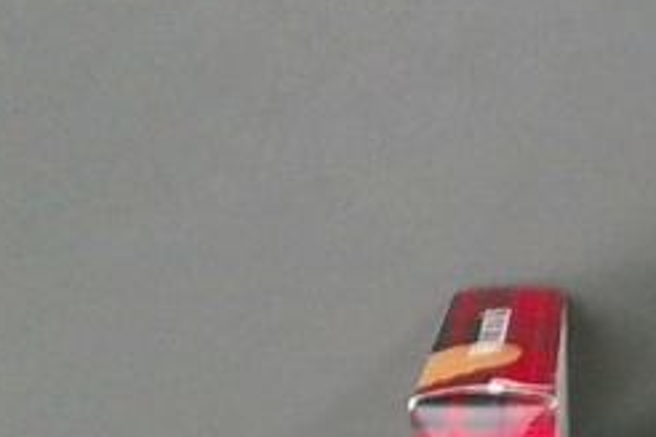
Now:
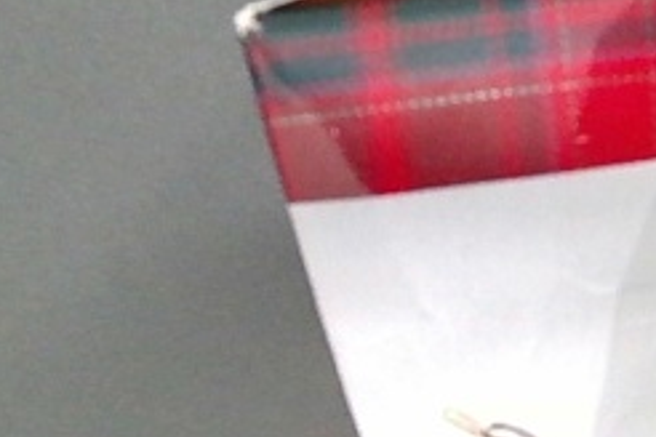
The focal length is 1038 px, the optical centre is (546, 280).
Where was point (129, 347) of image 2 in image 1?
out of view
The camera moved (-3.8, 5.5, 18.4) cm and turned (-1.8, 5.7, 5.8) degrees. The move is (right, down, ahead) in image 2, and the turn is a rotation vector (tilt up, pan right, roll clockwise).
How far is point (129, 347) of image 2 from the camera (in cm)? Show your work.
Match in image 1: out of view, so can't triangulate
Depth by eye ≈ 21.6 cm
